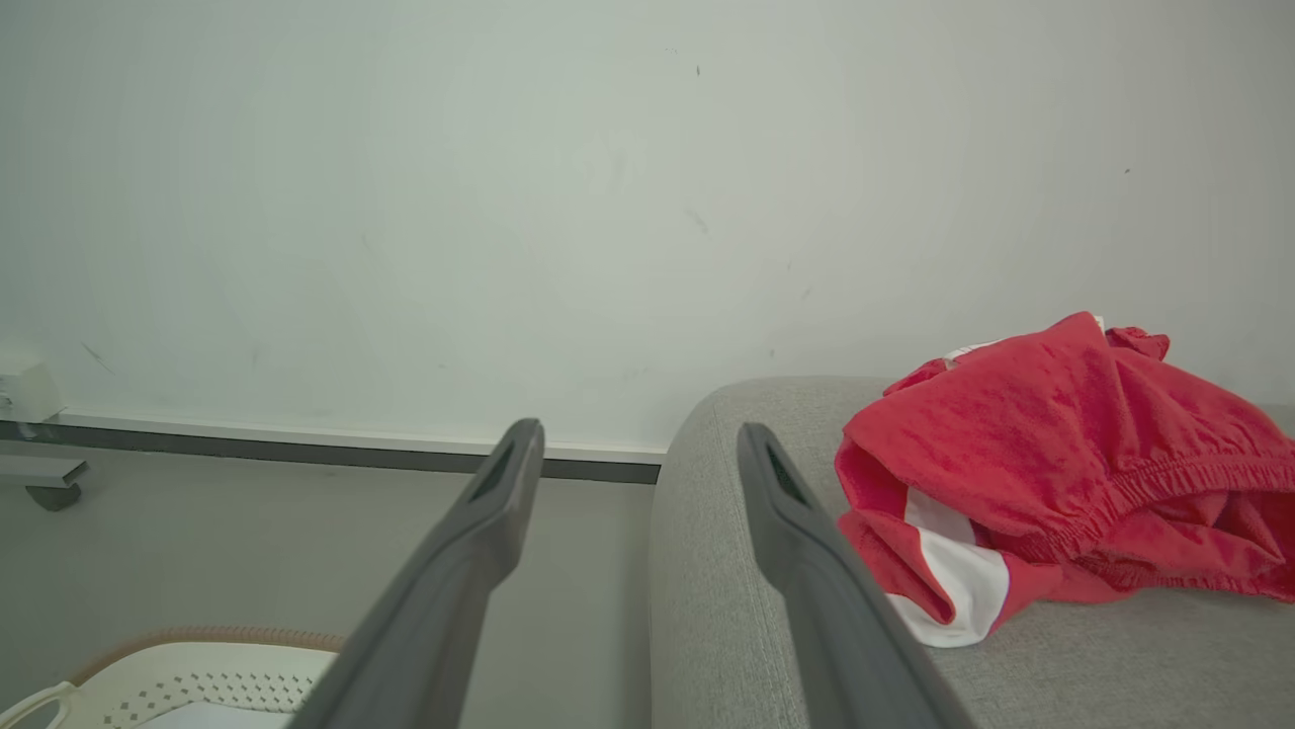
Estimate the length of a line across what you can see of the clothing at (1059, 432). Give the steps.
True span ≈ 13.4 cm
Endpoints: (1045, 329), (1083, 602)
Apparent span = sqrt((1083 - 1045)^2 + (602 - 329)^2) = 276 px
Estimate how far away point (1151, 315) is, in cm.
67.8
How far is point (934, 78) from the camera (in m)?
0.54
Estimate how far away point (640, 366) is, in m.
0.73
